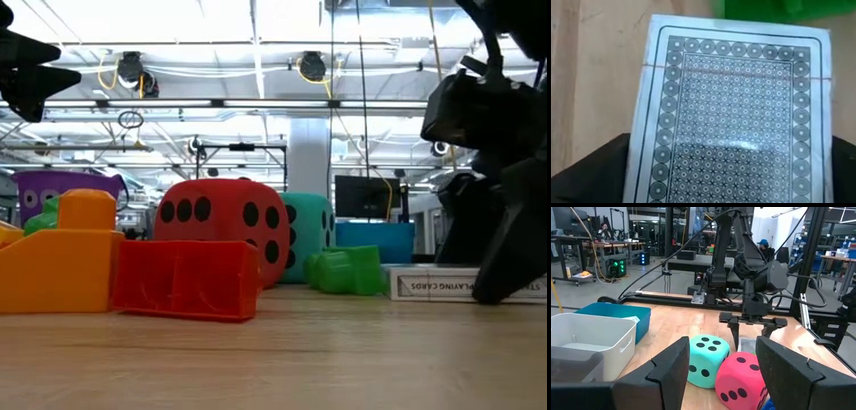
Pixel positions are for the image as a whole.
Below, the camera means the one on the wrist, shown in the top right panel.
how do i move the hand so it points straight at the playing-card box located at (x=732, y=140), left/right and up/down
No need to be exact.
=> Right by 0 centimeters, up by 1 centimeter
